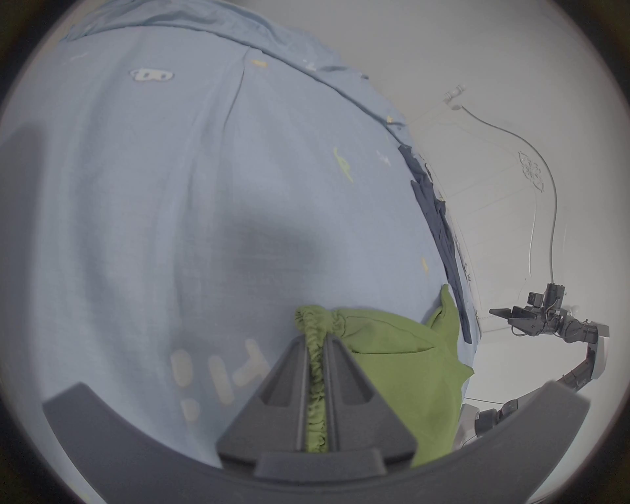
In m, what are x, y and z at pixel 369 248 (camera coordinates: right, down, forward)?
(0.055, -0.003, 0.171)

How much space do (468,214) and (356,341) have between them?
0.996 m

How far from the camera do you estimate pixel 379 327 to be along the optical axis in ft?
0.363

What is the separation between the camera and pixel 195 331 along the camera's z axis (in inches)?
2.48

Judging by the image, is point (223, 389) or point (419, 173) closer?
point (223, 389)

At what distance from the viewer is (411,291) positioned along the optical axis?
207 mm

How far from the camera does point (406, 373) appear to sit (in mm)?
117

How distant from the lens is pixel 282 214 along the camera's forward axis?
0.380 feet

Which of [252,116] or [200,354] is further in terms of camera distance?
[252,116]

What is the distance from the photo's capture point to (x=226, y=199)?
0.093 meters

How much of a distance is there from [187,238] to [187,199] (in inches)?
0.92

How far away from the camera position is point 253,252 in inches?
3.71

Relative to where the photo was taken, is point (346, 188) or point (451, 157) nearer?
point (346, 188)

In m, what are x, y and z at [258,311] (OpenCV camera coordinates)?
(-0.031, 0.032, 0.085)

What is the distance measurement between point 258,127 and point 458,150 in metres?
1.128

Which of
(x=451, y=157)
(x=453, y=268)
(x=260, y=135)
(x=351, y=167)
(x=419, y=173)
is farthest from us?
(x=451, y=157)

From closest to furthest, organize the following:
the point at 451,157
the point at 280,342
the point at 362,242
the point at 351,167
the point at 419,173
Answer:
the point at 280,342 → the point at 362,242 → the point at 351,167 → the point at 419,173 → the point at 451,157

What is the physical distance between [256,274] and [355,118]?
1.376 feet

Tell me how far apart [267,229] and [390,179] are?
11.66 inches

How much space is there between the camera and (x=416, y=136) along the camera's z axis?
88.8 centimetres

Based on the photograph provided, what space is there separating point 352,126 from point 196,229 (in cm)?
35.0

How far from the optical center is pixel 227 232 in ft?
0.288

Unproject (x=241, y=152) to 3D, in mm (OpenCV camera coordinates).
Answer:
(-56, -74, 109)
